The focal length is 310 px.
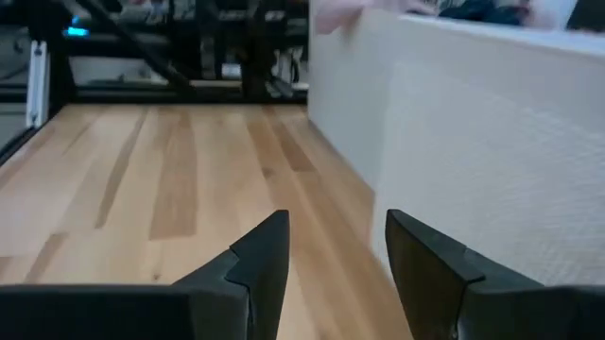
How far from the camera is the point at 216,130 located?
0.55 meters

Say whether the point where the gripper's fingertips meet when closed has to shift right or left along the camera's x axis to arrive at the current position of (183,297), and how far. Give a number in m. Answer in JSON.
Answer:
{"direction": "left", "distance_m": 0.025}

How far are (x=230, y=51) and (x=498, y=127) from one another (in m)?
0.57

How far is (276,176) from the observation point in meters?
0.44

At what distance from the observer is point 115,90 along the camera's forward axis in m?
0.62

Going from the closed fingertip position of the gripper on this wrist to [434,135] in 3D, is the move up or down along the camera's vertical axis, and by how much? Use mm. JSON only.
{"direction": "up", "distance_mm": 42}

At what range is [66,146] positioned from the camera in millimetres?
445

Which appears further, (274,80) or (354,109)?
(274,80)

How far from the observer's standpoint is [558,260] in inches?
5.18

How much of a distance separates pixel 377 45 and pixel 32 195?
0.43 metres

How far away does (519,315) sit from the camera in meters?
0.05

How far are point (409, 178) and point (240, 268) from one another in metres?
0.19

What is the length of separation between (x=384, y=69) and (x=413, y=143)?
0.524 ft

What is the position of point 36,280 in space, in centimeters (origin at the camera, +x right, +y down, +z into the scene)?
(-22.5, 9.2, 25.2)

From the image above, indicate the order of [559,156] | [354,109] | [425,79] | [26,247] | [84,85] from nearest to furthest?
[559,156]
[425,79]
[26,247]
[354,109]
[84,85]

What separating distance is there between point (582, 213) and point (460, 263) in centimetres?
9.5

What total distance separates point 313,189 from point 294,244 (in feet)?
0.36

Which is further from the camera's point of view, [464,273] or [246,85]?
[246,85]

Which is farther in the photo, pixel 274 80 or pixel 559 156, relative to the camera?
pixel 274 80

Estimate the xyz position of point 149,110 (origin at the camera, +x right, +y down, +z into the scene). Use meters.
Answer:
(-0.310, -0.122, 0.603)

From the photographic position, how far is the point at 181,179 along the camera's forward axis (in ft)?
1.32

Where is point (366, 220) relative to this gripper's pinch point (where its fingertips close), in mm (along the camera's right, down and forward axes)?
(63, 41, 261)

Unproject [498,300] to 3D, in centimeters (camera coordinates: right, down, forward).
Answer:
(3.3, 2.2, 5.1)

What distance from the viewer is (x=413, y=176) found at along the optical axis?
0.23 m

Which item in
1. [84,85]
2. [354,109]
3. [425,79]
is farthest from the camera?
[84,85]

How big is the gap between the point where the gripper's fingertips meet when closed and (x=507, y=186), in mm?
101

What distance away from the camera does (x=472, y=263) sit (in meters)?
0.07
